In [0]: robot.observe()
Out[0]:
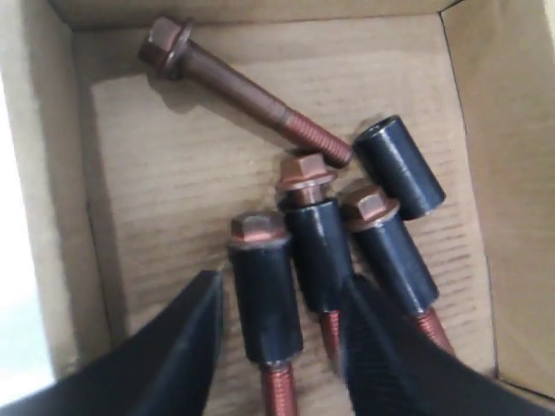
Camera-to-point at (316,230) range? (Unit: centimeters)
12.3 cm
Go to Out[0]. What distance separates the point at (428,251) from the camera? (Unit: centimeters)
15.6 cm
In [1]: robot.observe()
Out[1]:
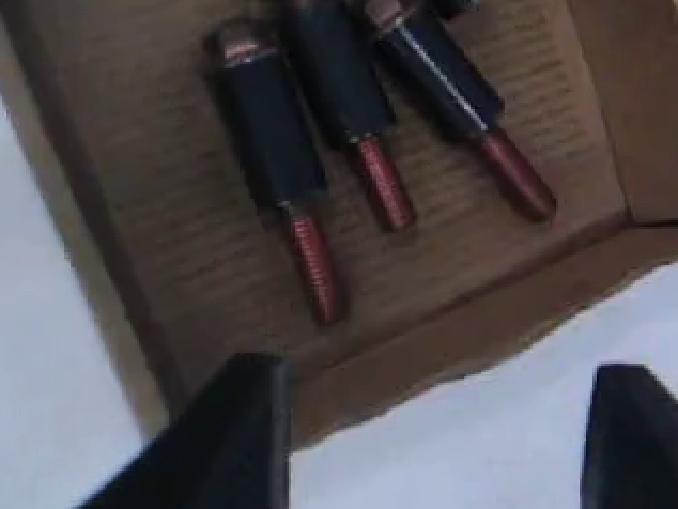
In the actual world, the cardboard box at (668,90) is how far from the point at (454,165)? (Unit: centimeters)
5.6 cm
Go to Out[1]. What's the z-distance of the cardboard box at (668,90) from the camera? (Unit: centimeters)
25.3 cm
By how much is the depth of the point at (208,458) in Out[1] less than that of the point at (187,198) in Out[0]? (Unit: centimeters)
3.2 cm
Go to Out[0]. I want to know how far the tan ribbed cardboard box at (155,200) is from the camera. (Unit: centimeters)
12.3 cm
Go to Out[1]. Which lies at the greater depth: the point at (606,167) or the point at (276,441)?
The point at (606,167)
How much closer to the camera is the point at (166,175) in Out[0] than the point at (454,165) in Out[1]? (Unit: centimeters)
14.1 cm
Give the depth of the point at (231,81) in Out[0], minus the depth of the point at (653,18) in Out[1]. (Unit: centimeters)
-12.6 cm
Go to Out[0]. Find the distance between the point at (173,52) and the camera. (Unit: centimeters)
11.3 cm
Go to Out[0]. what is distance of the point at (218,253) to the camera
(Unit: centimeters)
12.9 cm
